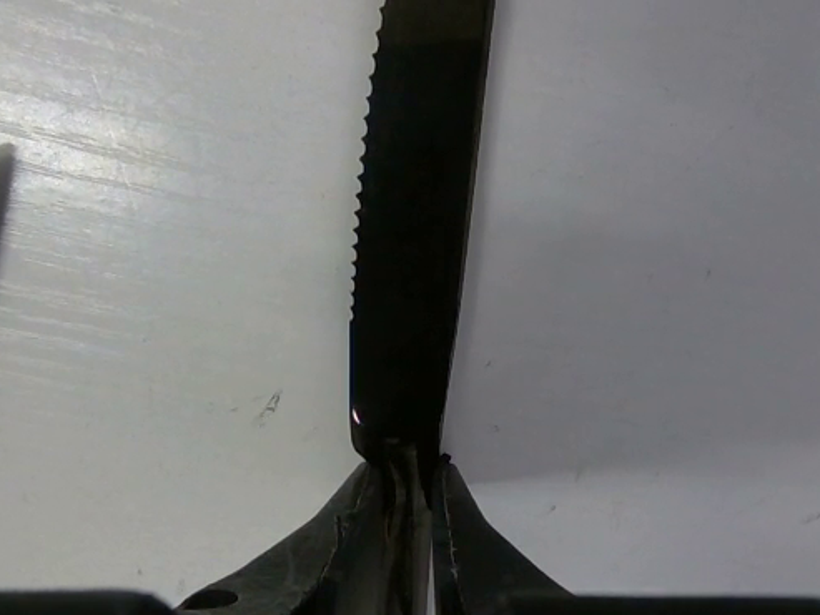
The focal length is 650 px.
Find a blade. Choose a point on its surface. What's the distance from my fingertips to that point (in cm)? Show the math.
Where the fingertips would meet: pixel (407, 476), depth ≈ 14.9 cm
Blade: pixel (426, 98), depth ≈ 9.4 cm
Ahead = object depth - fingertip depth = 9.4 - 14.9 = -5.5 cm
Right of the fingertips ≈ 0.5 cm
Down from the fingertips ≈ -6.1 cm
Distance = √(ahead² + right² + down²) = √((-5.5)² + 0.5² + (-6.1)²) = 8.2 cm
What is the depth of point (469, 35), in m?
0.091
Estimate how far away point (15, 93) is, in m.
0.093
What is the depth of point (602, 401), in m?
0.139
